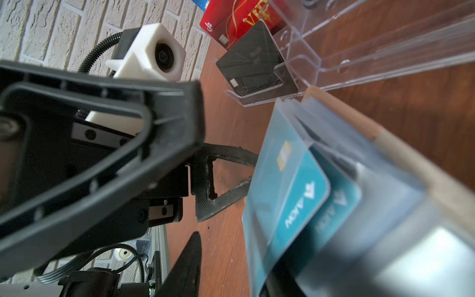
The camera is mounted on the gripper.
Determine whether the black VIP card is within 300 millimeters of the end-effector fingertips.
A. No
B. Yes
B. Yes
